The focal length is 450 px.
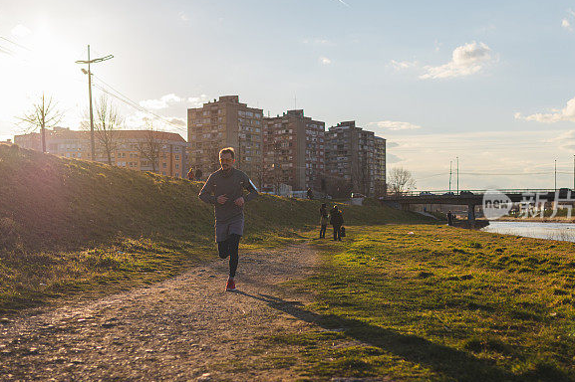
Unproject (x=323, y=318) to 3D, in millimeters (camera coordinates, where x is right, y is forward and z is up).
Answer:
(501, 6215, -1779)

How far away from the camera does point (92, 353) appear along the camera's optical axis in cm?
474

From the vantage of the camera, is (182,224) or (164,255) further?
(182,224)

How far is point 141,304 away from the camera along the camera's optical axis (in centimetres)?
731

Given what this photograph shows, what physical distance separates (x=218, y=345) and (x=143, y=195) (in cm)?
2073

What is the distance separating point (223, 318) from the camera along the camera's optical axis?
626 centimetres

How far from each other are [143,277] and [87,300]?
8.90 feet

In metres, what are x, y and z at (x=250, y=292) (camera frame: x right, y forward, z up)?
(-0.67, 8.35, -1.89)

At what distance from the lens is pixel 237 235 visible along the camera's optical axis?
8231 mm

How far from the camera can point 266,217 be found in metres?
33.3

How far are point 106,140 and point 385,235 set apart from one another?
127ft

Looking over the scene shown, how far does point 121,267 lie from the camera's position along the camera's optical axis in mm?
11383

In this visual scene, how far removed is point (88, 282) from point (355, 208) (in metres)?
54.0

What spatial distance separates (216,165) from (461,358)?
256 feet

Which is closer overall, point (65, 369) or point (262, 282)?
point (65, 369)

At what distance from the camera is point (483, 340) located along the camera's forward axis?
4.74 m

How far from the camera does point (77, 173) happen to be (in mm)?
22516

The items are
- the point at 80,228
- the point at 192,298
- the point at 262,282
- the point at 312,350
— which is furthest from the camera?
the point at 80,228

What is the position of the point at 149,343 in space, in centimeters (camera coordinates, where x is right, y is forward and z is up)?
(-153, 508, -171)

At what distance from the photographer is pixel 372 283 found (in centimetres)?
943

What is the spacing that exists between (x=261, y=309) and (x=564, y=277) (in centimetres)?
799

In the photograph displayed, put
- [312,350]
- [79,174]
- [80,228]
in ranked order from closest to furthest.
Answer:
[312,350]
[80,228]
[79,174]

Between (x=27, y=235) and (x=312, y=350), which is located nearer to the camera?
(x=312, y=350)
